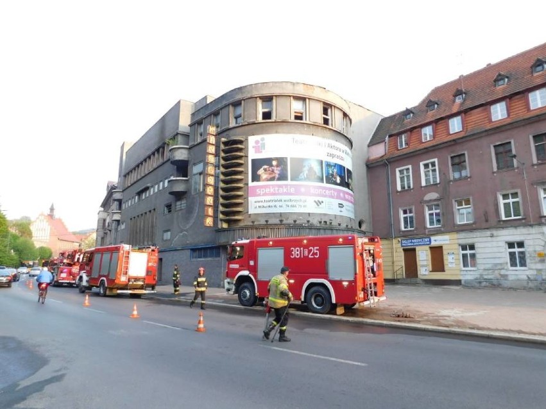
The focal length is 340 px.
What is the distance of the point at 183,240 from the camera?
3087cm

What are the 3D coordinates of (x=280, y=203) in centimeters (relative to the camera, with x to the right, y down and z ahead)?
(54, -7, 2419)

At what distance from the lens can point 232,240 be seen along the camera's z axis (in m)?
24.8

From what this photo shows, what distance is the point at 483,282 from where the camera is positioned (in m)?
23.4

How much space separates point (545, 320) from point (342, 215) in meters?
16.0

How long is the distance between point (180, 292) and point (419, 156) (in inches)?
866

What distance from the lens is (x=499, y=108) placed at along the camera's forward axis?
2421 cm

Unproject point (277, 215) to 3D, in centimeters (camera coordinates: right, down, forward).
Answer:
(31, 79, 2416)

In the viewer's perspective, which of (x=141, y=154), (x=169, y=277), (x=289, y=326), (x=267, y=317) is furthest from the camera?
(x=141, y=154)

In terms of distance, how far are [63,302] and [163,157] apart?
79.1ft

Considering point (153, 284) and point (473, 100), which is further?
point (473, 100)

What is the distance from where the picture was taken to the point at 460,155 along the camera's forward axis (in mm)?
26005

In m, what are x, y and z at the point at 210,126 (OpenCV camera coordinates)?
(-5.02, -6.28, 27.41)

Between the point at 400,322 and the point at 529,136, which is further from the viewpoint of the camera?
the point at 529,136

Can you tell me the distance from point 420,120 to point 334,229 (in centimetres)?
1348

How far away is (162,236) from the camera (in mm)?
35071

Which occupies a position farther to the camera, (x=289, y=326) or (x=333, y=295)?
(x=333, y=295)

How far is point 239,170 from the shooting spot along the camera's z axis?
25205mm

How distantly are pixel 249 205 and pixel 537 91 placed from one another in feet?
67.6

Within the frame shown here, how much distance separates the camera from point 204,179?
2835 cm

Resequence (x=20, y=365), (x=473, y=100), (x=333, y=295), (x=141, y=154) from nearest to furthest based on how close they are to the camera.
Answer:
(x=20, y=365) → (x=333, y=295) → (x=473, y=100) → (x=141, y=154)

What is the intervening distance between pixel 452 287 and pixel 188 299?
1811cm

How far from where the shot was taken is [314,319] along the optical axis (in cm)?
1209
